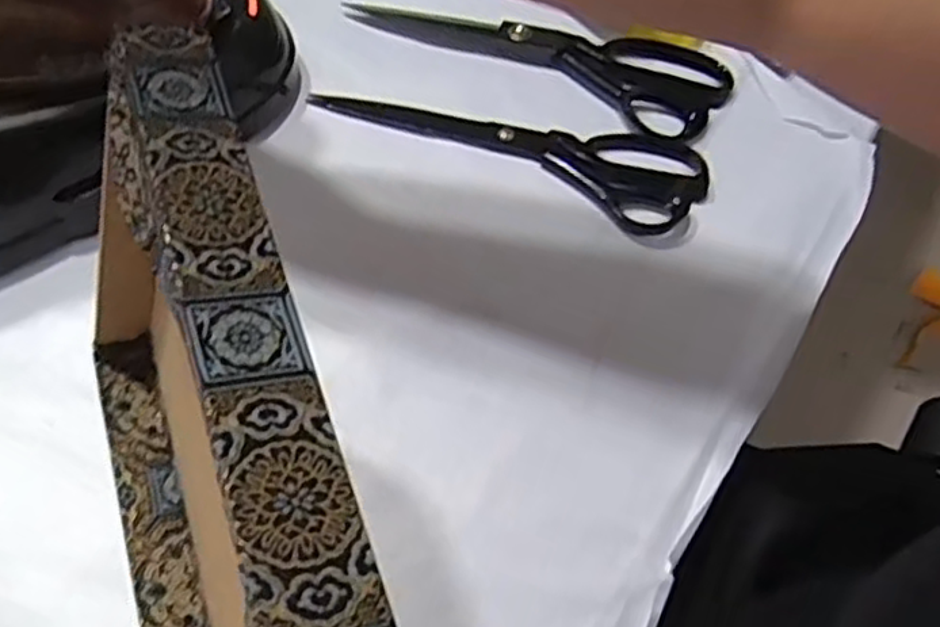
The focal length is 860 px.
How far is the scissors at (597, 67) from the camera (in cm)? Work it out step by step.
Opposite edges: (344, 10), (733, 90)
Real size parallel to the image plane ≈ 25.9 cm
Apparent size = √((733 - 344)² + (90 - 10)²) = 397 px
Depth = focal length · real size / apparent size = 860 · 25.9 / 397 = 56.1 cm
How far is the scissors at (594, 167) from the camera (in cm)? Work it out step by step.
Opposite edges: (309, 104), (709, 180)
Real size parallel to the image plane ≈ 25.4 cm
Apparent size = √((709 - 309)² + (180 - 104)²) = 407 px
Depth = focal length · real size / apparent size = 860 · 25.4 / 407 = 53.7 cm
